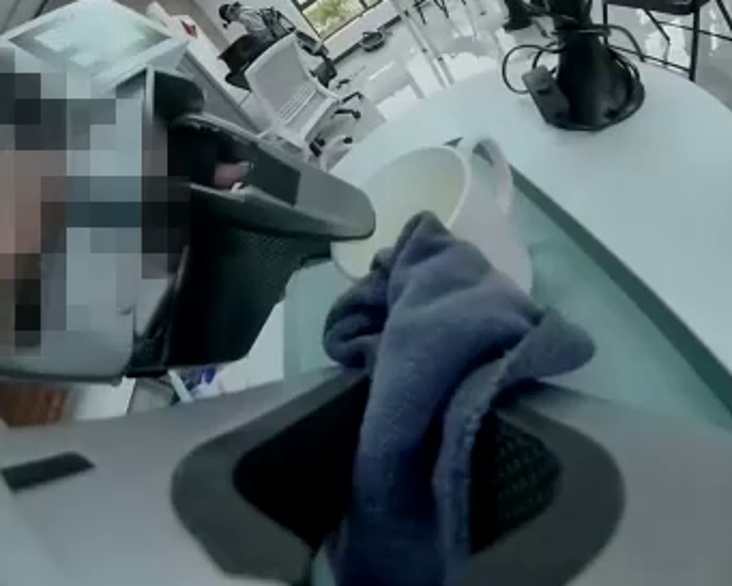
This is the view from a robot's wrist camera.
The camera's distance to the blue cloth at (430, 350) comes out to nine centimetres.
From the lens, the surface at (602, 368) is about fourteen centimetres away.
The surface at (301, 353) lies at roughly twenty-eight centimetres from the camera.
